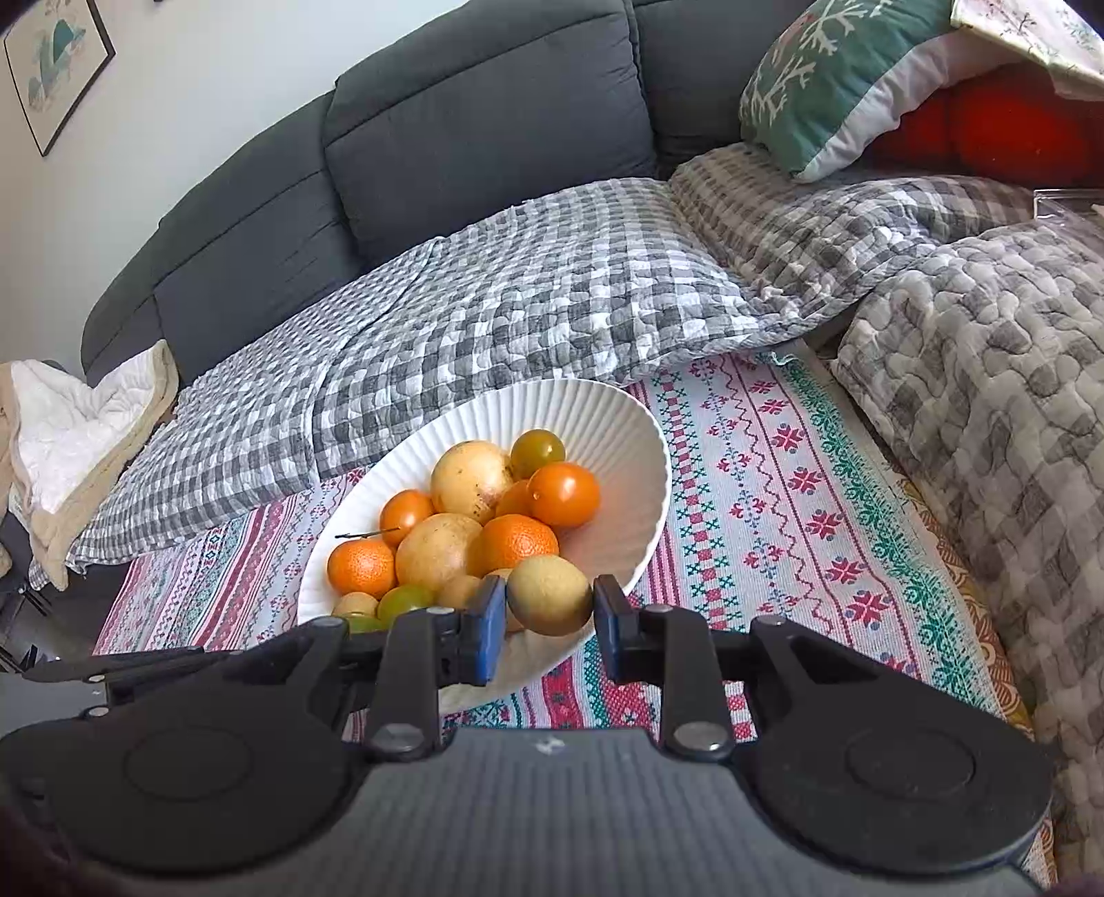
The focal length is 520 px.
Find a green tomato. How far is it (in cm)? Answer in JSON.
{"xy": [535, 450], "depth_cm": 26.5}
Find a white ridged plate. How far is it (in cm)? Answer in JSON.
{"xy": [607, 431], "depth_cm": 26.5}
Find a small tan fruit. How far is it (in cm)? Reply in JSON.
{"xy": [469, 481], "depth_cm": 26.8}
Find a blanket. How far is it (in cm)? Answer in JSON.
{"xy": [971, 359], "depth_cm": 16.5}
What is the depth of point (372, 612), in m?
0.22
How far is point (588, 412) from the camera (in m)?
0.28
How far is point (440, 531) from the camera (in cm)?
24.3
